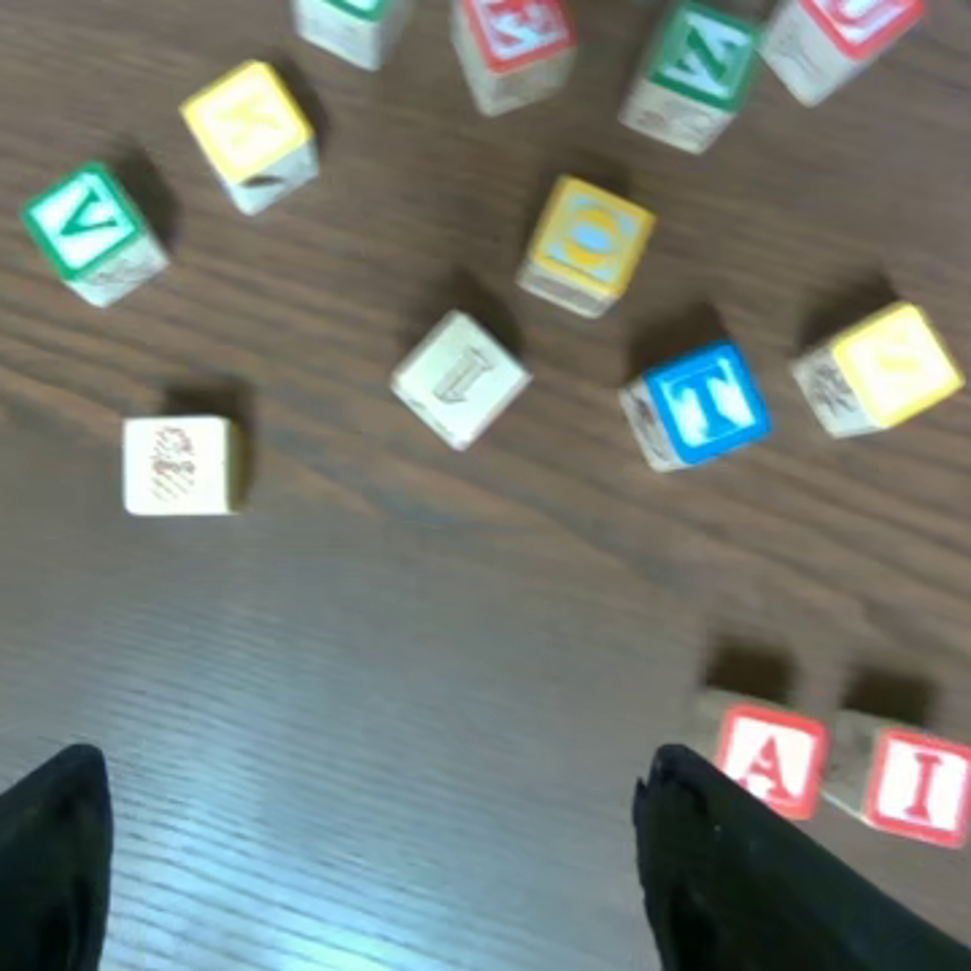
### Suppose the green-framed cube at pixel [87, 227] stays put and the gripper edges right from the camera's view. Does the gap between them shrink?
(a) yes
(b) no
b

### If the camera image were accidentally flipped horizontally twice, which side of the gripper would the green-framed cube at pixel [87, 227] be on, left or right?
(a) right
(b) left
b

